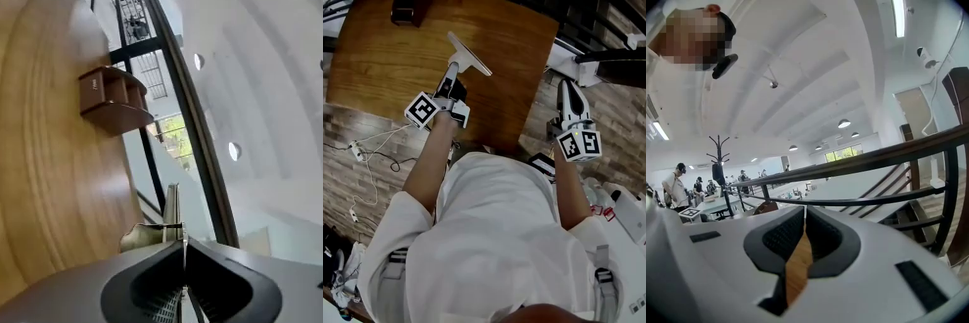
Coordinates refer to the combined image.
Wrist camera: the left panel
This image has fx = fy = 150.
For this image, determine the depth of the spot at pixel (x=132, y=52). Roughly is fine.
Approx. 62 centimetres.
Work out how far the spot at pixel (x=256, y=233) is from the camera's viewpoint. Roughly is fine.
Approx. 269 centimetres.
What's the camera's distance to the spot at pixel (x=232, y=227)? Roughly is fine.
Approx. 48 centimetres.
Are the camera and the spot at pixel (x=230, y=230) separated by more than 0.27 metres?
Yes.
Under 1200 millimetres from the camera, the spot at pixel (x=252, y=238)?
No.
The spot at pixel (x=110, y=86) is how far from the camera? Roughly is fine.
Approx. 33 centimetres.
